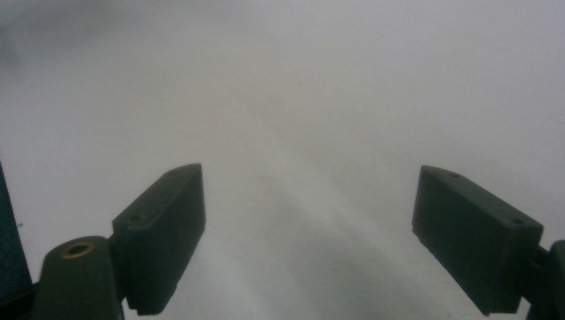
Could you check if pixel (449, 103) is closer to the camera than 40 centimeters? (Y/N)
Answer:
Y
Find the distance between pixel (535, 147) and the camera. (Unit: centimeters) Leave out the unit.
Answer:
15.3
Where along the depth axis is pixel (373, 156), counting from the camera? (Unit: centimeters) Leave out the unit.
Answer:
16.2
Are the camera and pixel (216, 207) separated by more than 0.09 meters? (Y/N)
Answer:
Y
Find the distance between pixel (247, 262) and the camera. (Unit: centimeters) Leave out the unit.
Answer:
13.8
